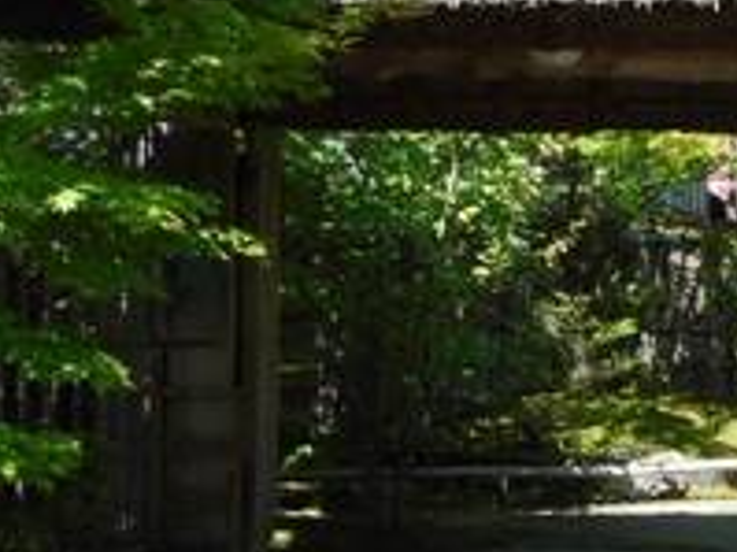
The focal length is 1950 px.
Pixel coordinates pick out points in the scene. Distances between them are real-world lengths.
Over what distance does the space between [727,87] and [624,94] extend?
568 mm

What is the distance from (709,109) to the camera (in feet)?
33.8

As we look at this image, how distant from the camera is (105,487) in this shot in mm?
8666

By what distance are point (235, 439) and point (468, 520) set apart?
199 inches

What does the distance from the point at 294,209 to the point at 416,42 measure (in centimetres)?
563

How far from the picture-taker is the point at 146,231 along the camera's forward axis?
17.9ft

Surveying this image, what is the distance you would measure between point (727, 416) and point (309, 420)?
5.67 m

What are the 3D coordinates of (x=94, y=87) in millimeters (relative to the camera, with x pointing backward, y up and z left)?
(-5545, 530, 761)

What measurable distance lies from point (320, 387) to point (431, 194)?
79.5 inches

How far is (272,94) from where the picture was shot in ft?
24.0

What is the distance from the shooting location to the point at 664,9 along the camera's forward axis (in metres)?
7.70

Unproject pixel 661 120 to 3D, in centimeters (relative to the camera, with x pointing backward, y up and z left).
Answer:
(-1049, 85, -159)

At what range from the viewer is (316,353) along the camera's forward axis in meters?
14.6

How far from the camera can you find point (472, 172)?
1655cm

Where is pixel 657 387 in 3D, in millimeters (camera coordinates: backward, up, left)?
(-19247, -1110, -2883)

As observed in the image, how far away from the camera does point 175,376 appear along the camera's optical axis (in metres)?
9.05

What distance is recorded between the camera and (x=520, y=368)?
16074 mm

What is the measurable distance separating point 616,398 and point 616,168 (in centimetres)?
248
